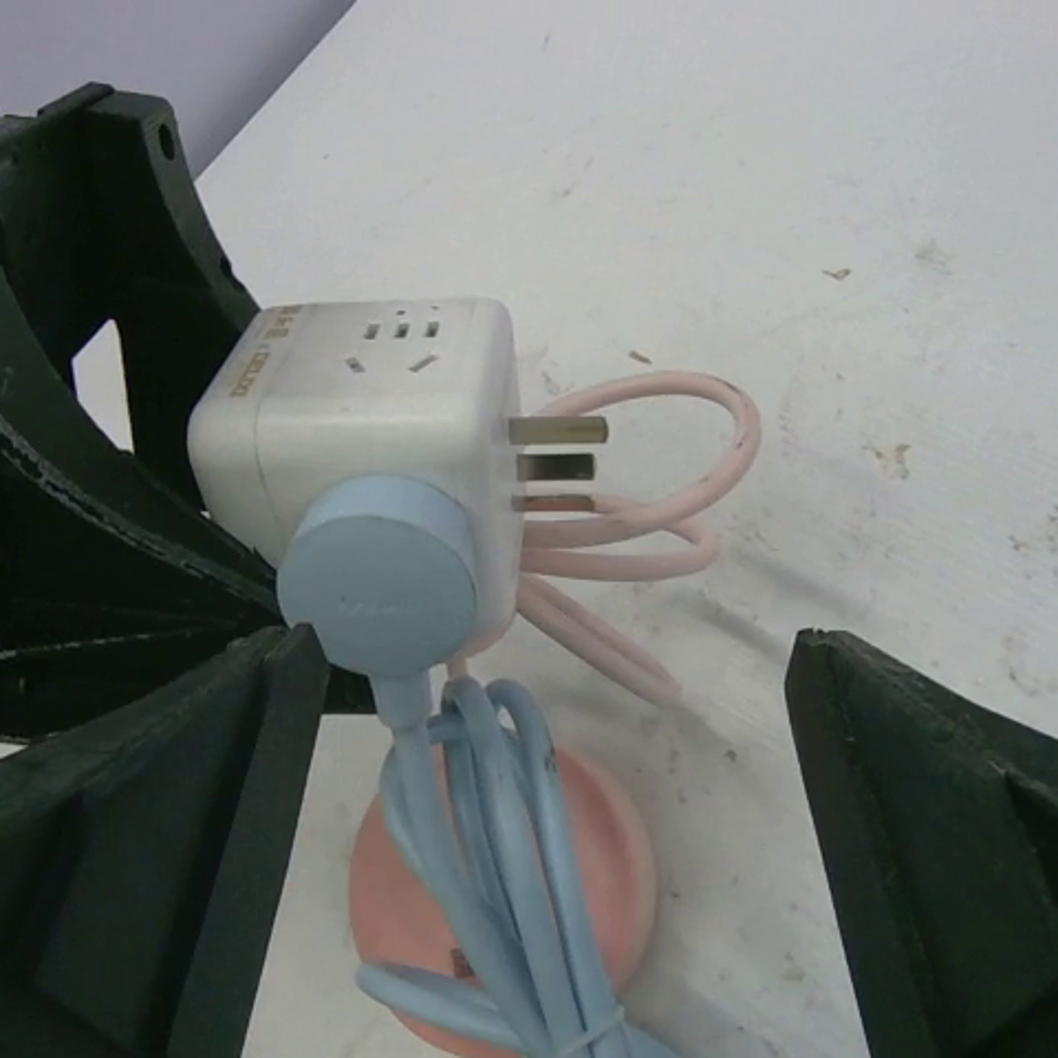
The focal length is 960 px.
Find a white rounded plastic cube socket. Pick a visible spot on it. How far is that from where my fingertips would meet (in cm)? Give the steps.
Where the fingertips would meet: at (551, 645), depth ≈ 14.9 cm
White rounded plastic cube socket: at (366, 386), depth ≈ 18.1 cm
Ahead = object depth − fingertip depth = 18.1 − 14.9 = 3.2 cm
Right of the fingertips ≈ -3.5 cm
Down from the fingertips ≈ -4.5 cm
Distance = √(ahead² + right² + down²) = √(3.2² + (-3.5)² + (-4.5)²) = 6.5 cm
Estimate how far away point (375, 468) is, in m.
0.175
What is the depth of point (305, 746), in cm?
14.3
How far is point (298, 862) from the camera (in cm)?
38.0
